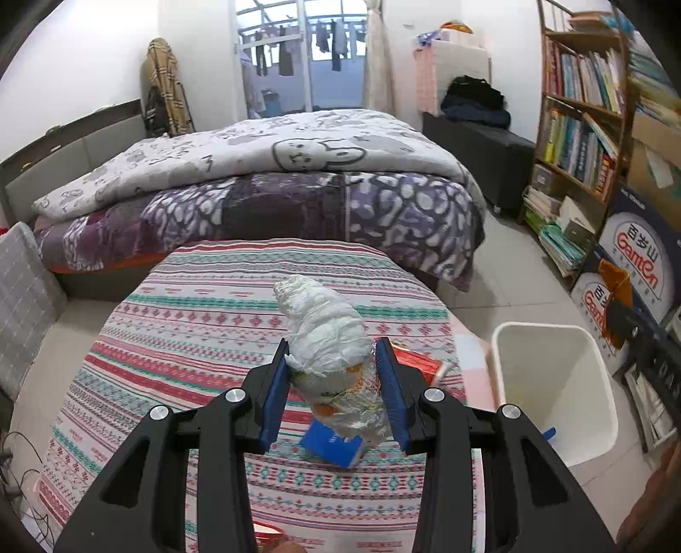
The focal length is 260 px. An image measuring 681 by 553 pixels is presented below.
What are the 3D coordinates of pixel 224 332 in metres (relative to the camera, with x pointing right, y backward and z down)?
(-0.157, -0.344, 0.071)

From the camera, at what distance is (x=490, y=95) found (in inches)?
48.43

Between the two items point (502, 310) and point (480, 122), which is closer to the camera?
point (502, 310)

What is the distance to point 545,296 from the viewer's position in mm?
701

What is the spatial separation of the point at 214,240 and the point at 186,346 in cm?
28.4

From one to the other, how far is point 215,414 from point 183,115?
2919 millimetres

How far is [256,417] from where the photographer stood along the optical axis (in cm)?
6.8

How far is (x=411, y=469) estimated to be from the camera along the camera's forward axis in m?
0.201

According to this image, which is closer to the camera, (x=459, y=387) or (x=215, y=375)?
(x=459, y=387)

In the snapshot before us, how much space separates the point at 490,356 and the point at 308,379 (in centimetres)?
29.7

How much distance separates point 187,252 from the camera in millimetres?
510

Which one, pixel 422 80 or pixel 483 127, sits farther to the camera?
pixel 422 80

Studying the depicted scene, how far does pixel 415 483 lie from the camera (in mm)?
190

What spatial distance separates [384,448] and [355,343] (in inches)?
7.48

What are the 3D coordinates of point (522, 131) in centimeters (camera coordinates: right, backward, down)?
(119.2, -114.5, -96.0)

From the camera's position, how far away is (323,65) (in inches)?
72.24

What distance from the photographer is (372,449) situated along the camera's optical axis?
0.223 m
